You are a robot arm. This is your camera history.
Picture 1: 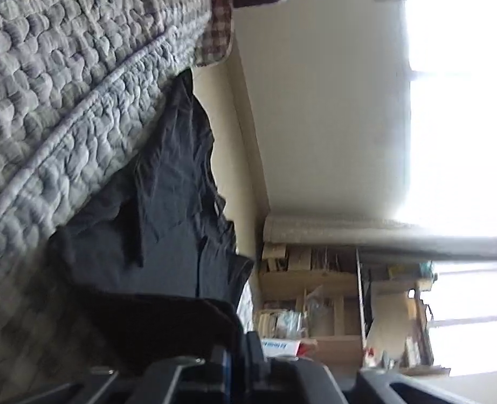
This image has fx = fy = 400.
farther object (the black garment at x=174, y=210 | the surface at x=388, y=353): surface at x=388, y=353
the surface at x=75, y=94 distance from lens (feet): 0.9
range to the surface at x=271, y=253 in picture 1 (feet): 9.2
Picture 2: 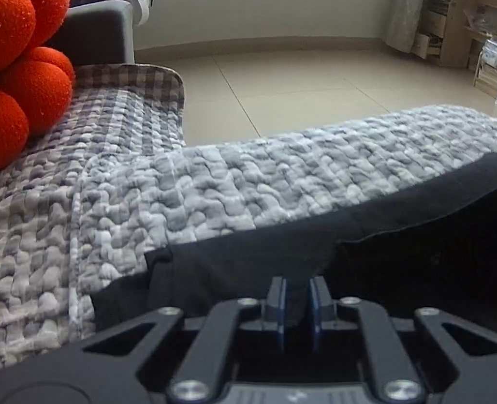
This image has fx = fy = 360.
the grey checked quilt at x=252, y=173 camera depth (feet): 1.1
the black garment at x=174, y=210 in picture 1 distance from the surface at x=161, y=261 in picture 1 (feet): 0.2
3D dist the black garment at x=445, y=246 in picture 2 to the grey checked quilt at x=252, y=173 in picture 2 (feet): 0.6
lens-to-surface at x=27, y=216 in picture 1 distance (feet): 0.7
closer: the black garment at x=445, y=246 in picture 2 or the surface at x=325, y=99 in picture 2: black garment at x=445, y=246 in picture 2
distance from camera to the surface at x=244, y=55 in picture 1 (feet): 7.7
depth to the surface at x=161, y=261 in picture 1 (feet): 1.2
